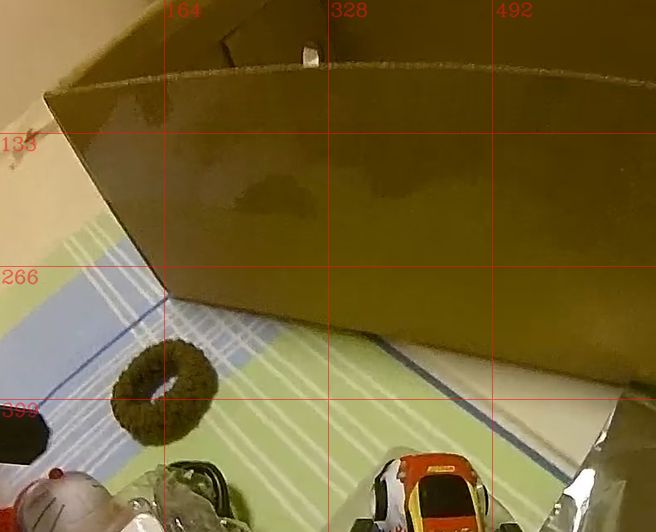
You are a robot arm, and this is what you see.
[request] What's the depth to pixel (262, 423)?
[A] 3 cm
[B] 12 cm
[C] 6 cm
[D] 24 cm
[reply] [D] 24 cm
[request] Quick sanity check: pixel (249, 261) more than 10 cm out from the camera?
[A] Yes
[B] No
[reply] [A] Yes
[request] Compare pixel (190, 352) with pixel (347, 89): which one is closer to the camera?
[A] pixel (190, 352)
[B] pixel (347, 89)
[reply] [B] pixel (347, 89)
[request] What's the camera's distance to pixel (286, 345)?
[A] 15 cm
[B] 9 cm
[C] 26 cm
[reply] [C] 26 cm
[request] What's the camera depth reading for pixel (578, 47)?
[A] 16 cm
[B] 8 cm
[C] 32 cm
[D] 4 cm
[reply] [C] 32 cm
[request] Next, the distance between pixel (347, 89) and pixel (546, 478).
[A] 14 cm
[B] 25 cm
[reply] [A] 14 cm
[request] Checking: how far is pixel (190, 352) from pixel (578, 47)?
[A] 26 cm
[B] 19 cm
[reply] [A] 26 cm
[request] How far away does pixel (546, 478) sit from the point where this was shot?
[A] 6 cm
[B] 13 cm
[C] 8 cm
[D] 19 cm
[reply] [D] 19 cm
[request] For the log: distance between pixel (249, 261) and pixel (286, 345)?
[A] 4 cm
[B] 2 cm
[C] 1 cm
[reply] [A] 4 cm
